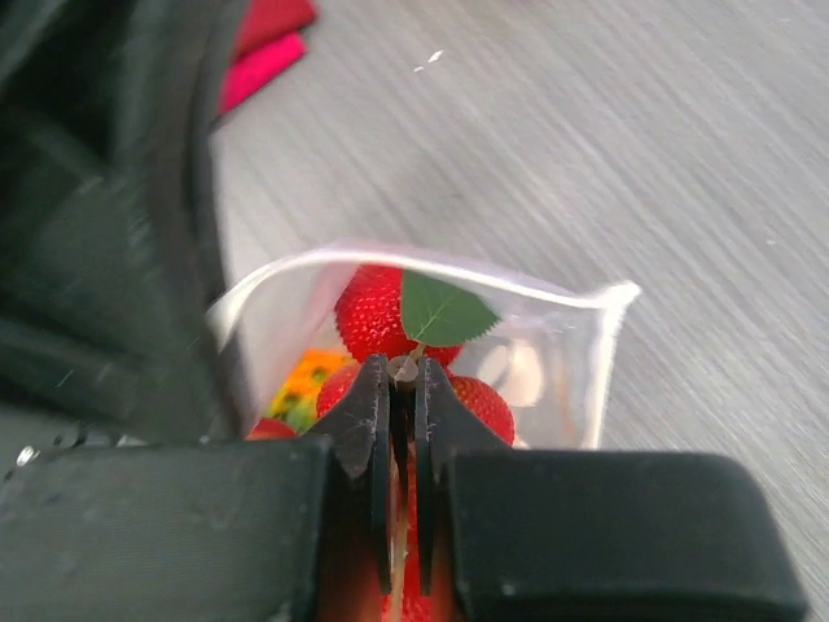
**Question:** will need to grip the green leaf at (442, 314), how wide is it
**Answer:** 2.9 centimetres

